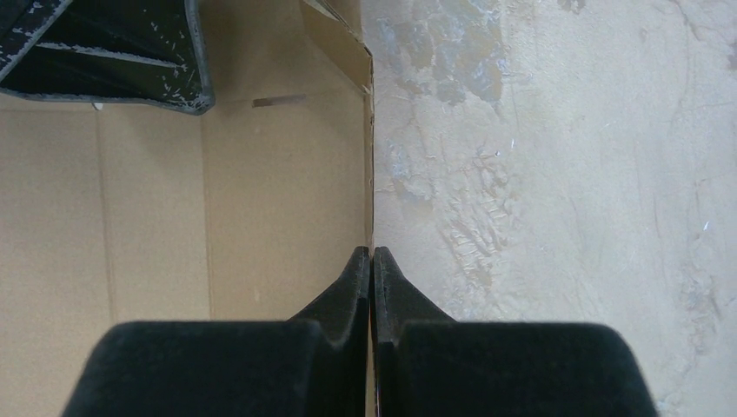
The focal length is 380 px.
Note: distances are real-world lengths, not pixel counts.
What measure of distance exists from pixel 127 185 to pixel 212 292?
73 millimetres

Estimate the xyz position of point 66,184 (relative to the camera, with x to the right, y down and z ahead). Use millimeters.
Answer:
(-159, -16, 192)

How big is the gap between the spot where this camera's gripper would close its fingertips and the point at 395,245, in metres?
0.098

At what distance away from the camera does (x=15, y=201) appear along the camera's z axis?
0.615 ft

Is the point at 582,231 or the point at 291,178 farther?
the point at 582,231

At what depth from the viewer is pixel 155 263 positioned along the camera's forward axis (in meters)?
0.206

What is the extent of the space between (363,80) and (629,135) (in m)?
0.213

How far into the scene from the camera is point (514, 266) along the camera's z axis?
274mm

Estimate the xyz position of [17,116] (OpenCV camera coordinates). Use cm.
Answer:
(-17.4, -4.8, 18.1)

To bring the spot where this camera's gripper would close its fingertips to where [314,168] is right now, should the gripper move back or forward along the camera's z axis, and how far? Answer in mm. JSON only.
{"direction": "forward", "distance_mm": 51}

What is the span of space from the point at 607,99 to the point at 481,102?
0.101 metres

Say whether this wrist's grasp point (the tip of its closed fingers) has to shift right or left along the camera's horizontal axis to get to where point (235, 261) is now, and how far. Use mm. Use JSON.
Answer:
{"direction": "left", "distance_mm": 77}

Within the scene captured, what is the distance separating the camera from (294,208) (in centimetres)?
20.4

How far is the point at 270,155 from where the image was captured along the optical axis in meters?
0.202

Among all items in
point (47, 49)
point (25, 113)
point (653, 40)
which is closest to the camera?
point (47, 49)

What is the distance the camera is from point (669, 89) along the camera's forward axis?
0.279 m

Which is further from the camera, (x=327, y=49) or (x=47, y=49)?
(x=327, y=49)

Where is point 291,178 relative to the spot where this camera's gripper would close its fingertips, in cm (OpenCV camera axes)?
(-4.3, -3.5, 5.3)

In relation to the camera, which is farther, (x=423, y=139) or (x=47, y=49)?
(x=423, y=139)

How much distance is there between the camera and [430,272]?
257 millimetres

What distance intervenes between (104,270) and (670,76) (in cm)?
39.8

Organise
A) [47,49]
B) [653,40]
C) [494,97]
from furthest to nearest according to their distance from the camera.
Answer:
[653,40] > [494,97] > [47,49]

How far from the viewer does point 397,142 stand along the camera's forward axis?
0.233 meters

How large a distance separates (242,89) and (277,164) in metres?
0.043

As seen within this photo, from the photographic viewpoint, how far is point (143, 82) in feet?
0.462

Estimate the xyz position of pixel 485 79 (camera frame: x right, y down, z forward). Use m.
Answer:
(0.070, -0.086, 0.240)

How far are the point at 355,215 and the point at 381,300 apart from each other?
0.112m
